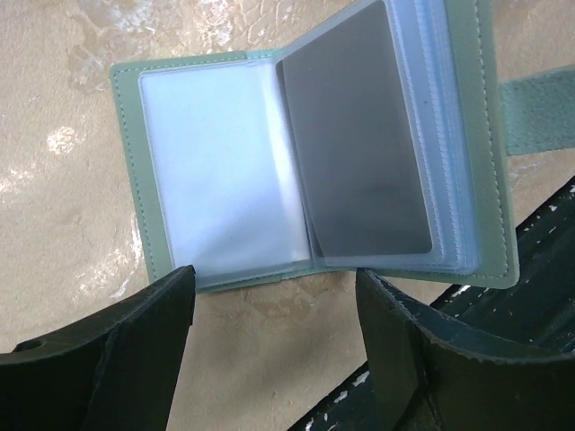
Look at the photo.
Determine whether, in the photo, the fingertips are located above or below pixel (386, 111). below
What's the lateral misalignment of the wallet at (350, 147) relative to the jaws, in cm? right by 3.0 centimeters
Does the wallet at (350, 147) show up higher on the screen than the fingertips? yes
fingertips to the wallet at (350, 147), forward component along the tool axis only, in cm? 2.5 centimeters
